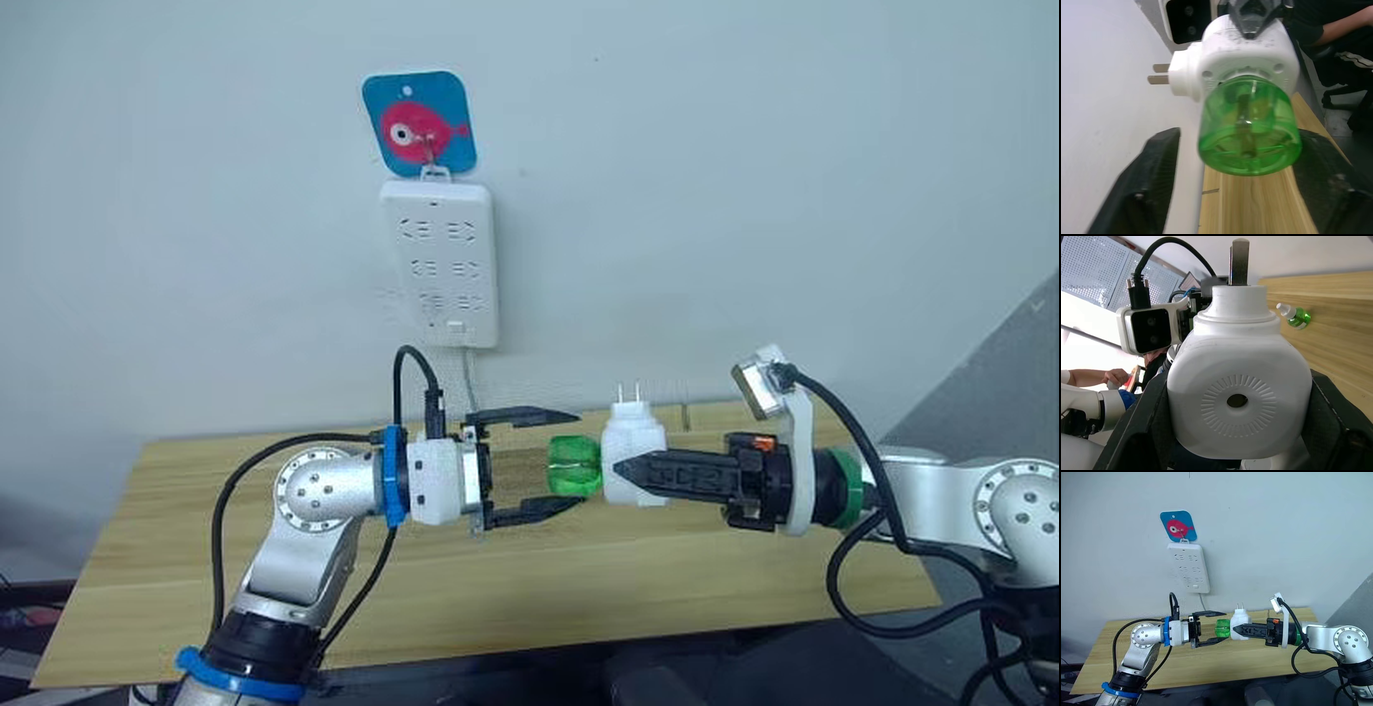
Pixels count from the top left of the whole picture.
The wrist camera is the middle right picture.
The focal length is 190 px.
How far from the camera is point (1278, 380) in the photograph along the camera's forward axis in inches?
2.77

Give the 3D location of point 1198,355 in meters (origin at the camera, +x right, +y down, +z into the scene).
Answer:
(-0.007, 0.000, 0.068)

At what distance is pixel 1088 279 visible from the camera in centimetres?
114.5

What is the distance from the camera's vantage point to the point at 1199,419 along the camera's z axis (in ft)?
0.249

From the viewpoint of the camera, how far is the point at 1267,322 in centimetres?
7.2

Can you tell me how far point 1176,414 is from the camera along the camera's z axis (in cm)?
7.5

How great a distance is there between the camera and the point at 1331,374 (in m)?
0.319

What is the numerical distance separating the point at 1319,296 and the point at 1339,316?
79 mm

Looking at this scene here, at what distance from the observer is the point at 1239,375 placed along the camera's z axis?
70 mm

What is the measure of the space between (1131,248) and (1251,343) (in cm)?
138.9

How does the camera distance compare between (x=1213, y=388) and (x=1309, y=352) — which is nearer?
(x=1213, y=388)

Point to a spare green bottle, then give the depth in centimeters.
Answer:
(1294,316), 40.2 centimeters

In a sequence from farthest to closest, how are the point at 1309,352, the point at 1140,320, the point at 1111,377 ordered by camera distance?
the point at 1111,377, the point at 1309,352, the point at 1140,320

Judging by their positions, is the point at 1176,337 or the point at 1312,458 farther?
the point at 1176,337

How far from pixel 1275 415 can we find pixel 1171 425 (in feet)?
0.140

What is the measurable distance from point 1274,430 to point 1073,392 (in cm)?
32.5

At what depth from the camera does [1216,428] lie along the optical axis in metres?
0.078

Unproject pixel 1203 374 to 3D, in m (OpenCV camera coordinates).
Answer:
(-0.005, 0.007, 0.069)
